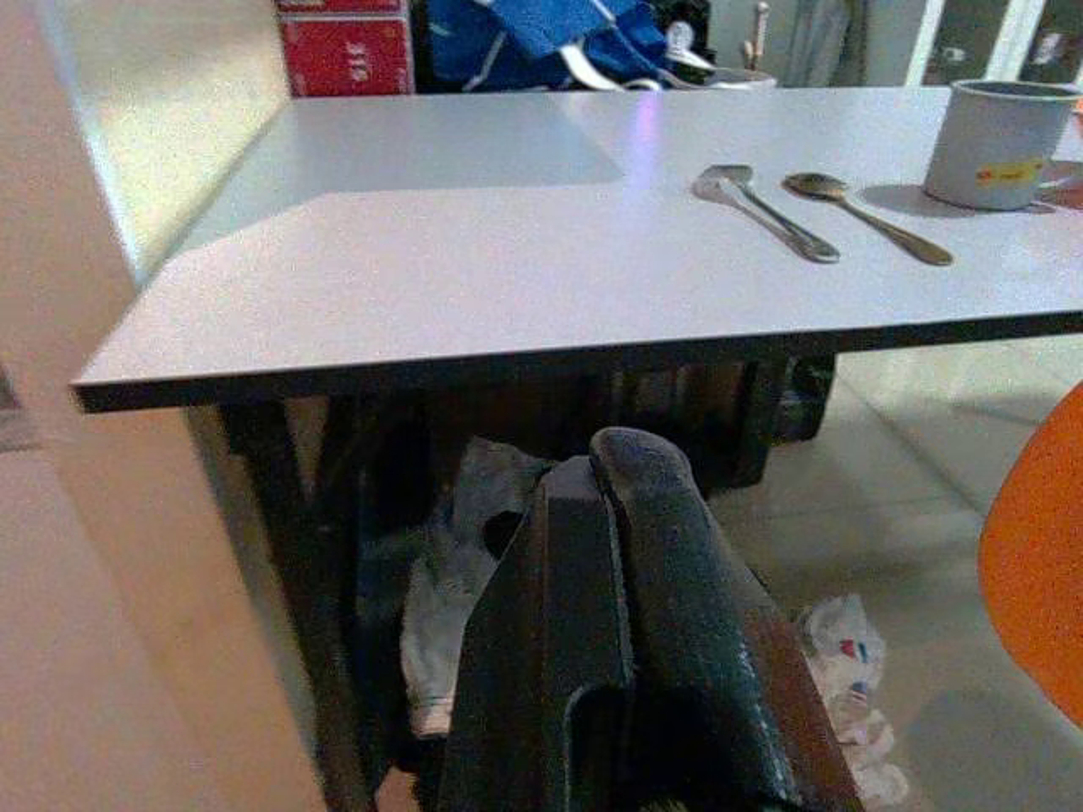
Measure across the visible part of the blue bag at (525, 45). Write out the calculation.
Actual size ≈ 35.8 cm
Endpoints: (432, 45), (664, 45)
Size in the image = 664 − 432 = 232 px
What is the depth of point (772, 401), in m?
1.187
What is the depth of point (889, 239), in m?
0.450
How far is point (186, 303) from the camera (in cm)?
35.1
